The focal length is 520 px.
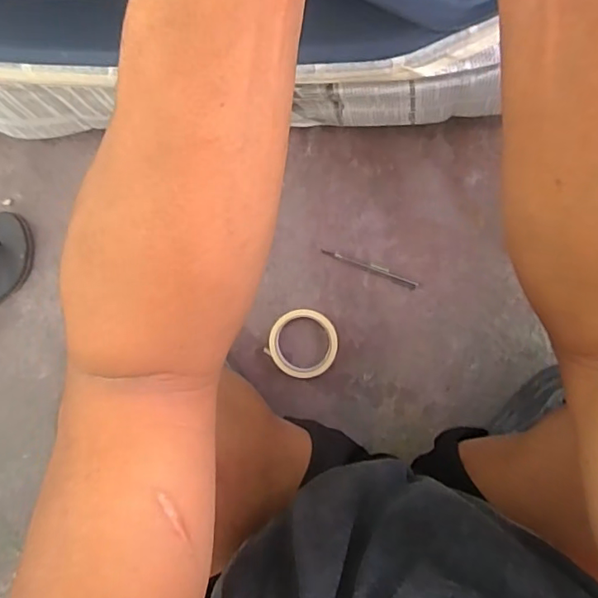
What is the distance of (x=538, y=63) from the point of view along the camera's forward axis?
0.193 meters

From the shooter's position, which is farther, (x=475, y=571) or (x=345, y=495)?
(x=345, y=495)

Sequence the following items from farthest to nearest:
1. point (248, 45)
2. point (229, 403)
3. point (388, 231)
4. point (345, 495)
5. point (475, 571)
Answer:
point (388, 231), point (229, 403), point (345, 495), point (475, 571), point (248, 45)

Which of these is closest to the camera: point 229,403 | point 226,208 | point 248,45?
point 248,45

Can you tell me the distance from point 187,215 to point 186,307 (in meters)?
0.048

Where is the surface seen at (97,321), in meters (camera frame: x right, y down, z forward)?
(-0.092, 0.010, 0.238)

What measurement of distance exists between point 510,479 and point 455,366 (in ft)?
0.996

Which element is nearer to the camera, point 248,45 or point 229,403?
point 248,45

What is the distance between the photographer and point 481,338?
2.430ft

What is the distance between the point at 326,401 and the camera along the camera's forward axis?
0.765 metres

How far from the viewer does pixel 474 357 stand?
745 mm

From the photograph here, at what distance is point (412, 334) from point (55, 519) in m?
0.594

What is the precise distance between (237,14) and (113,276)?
11.8cm

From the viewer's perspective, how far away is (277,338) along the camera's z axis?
0.757 metres

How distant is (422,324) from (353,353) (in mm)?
107

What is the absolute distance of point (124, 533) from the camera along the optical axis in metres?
0.216

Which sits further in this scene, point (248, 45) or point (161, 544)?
point (161, 544)

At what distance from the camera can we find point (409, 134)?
2.393ft

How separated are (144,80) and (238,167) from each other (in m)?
0.044

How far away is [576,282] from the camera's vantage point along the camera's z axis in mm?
253

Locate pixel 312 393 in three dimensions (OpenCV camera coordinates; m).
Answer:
(0.020, 0.138, 0.764)

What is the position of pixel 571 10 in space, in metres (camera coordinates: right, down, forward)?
(0.090, -0.095, 0.172)

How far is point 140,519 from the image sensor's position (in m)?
0.221
